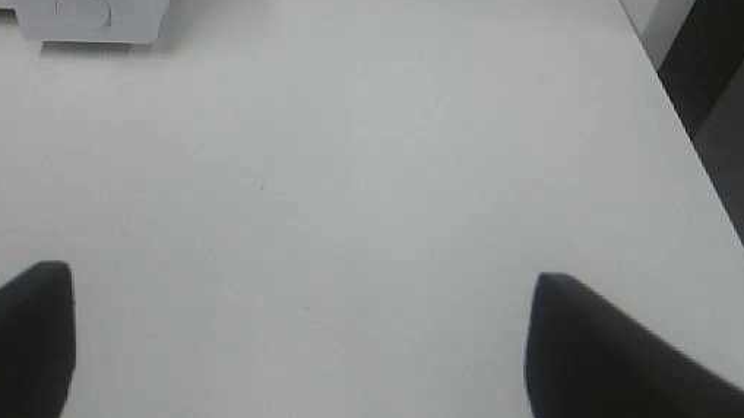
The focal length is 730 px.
Relative to the jaws, the side-to-side position of the round button at [84, 9] is 0.144 m left.
Only counting the approach direction, the round button at [84, 9] is forward of the fingertip plane by 0.392 m.
